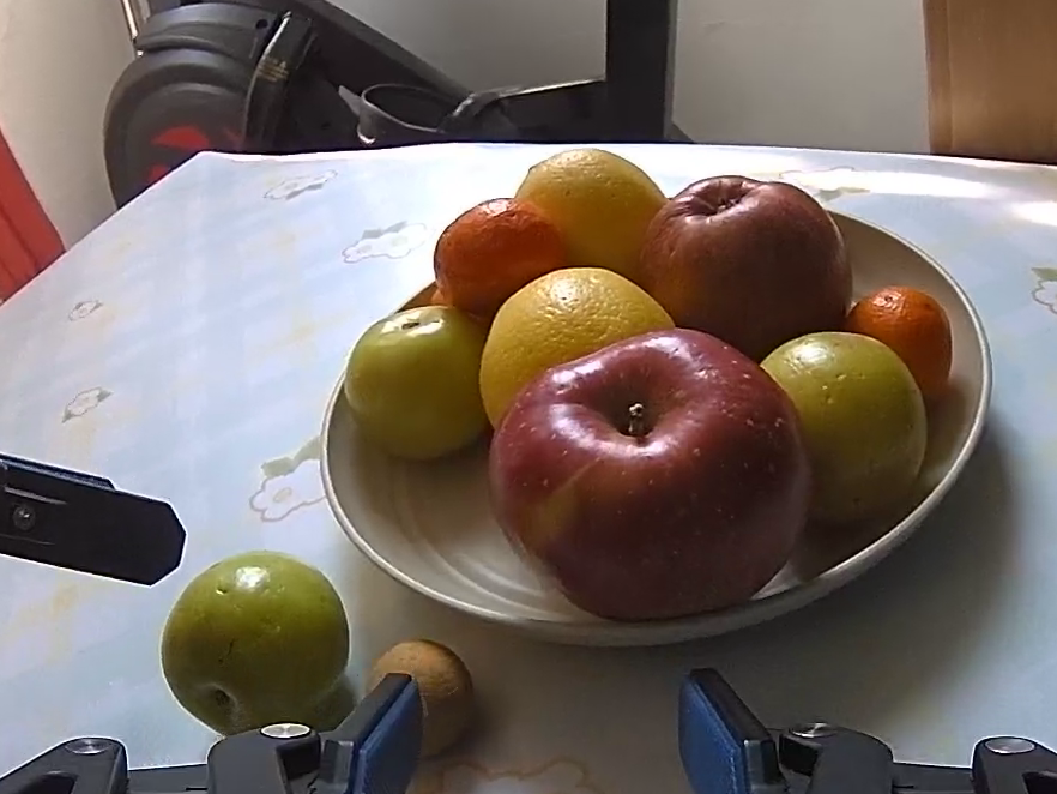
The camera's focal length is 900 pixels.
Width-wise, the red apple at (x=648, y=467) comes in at sixty-three millimetres.
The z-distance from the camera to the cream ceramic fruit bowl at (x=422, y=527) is two hundred fifty-six millimetres.
